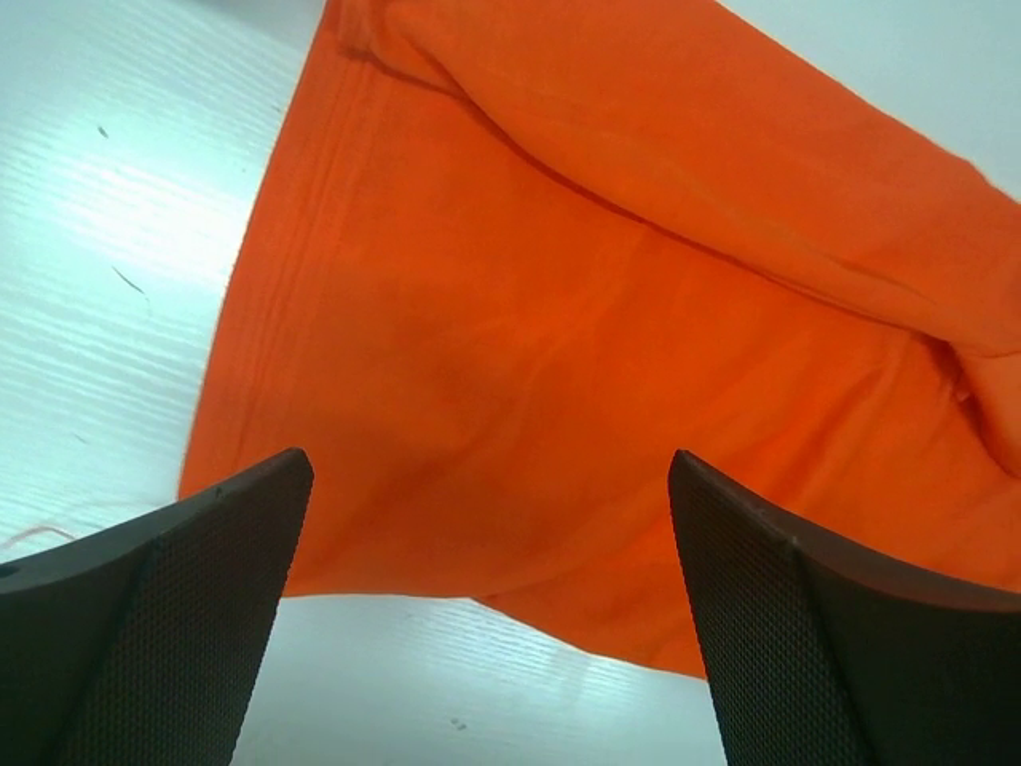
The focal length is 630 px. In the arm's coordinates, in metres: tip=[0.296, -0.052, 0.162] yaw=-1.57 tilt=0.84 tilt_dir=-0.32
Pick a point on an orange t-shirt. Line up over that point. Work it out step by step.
Orange t-shirt: at (568, 240)
Going straight down, the gripper lands at: (394, 393)
Error right in the image ≈ 0.085 m
Error up in the image ≈ 0.073 m
Image right, in the arm's axes = (cos(yaw), sin(yaw)) = (cos(-1.57), sin(-1.57)) = (0.001, -1.000)
Image up, in the arm's axes = (-sin(yaw), cos(yaw)) = (1.000, 0.001)
Move = error right * image right + error up * image up = 0.085 * (0.001, -1.000) + 0.073 * (1.000, 0.001) = (0.073, -0.085) m
Target = tip + move = (0.296, -0.052) + (0.073, -0.085) = (0.369, -0.137) m
Length of the move = sqrt(0.073^2 + (-0.085)^2) = 0.112 m
Lined up to begin with (within 0.02 m)? 0.112 >= 0.02, so no
